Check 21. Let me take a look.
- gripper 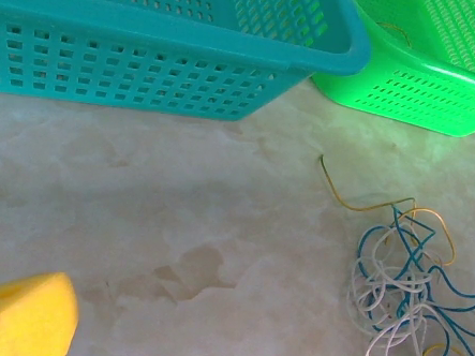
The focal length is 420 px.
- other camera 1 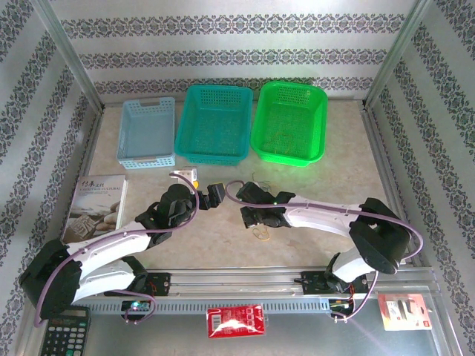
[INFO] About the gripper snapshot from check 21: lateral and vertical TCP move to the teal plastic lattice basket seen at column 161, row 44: 5.3 cm left, 3.1 cm up.
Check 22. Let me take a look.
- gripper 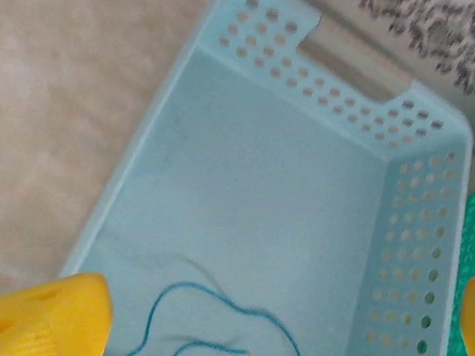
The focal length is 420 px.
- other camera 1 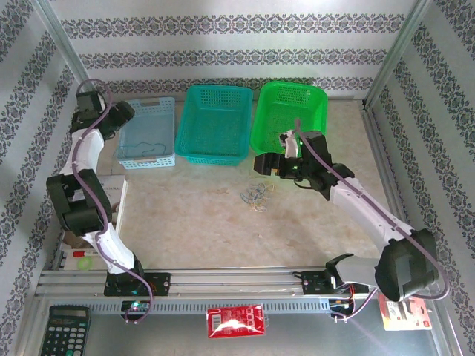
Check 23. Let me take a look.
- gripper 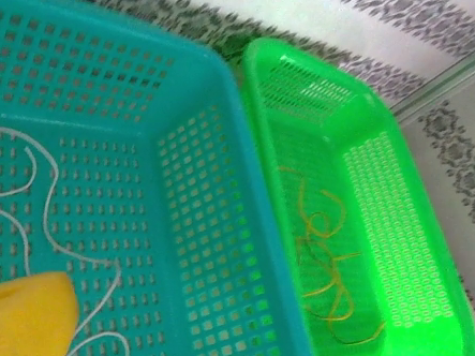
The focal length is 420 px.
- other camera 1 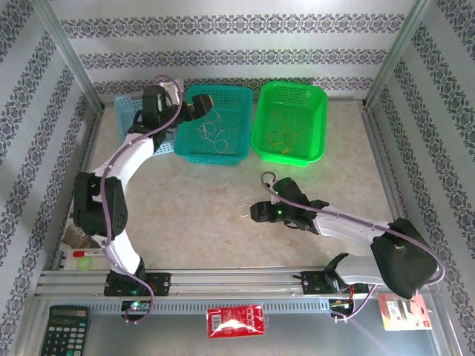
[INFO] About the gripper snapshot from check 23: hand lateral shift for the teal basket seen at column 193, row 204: 7.7 cm left.
